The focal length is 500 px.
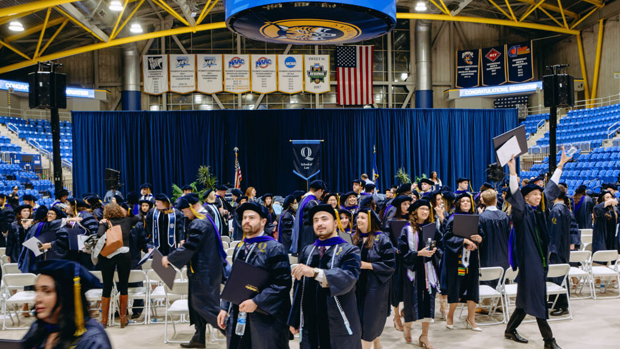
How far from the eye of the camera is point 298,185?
18586 mm

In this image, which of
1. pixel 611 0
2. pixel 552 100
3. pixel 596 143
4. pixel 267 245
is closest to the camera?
pixel 267 245

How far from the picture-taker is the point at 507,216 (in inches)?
258

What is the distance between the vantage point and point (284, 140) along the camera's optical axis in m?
18.7

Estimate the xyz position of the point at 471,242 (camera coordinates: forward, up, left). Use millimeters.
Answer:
(5435, -735, -1742)

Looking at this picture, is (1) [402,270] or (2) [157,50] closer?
(1) [402,270]

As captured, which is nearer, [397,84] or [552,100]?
[552,100]

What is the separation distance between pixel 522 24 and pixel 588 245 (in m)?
17.4

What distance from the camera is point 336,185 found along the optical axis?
61.5ft

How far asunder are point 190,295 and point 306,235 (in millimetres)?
2090

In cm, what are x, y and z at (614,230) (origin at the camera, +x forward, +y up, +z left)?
(816, -90, -493)

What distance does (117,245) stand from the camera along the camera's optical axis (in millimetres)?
5840

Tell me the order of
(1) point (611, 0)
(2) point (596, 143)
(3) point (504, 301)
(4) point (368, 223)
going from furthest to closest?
(1) point (611, 0)
(2) point (596, 143)
(3) point (504, 301)
(4) point (368, 223)

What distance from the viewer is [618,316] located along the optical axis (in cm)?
616

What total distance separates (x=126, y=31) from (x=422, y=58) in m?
14.0

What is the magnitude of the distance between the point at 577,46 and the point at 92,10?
21.6m

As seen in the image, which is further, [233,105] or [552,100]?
[233,105]

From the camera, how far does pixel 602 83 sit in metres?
22.9

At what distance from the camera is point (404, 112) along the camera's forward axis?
19273mm

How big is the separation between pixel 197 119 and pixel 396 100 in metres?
11.4

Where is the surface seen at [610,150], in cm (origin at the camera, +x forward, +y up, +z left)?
(1682, 81, -999)

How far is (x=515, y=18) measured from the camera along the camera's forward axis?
22826 millimetres

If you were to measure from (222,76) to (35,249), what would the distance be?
18831 mm
